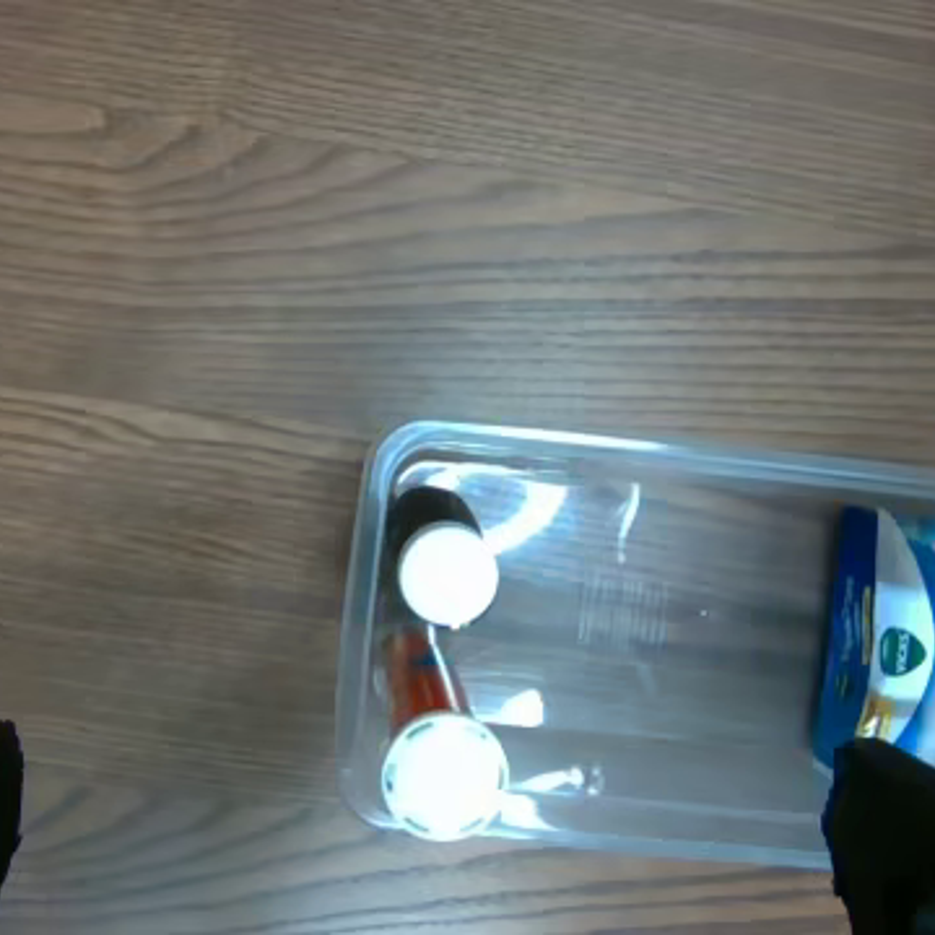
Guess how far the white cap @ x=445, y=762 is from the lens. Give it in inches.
About 7.0 in
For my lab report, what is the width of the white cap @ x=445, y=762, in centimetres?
About 2.7 cm
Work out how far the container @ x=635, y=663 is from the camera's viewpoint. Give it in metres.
About 0.370 m
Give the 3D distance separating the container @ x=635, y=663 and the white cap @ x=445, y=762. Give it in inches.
About 8.4 in
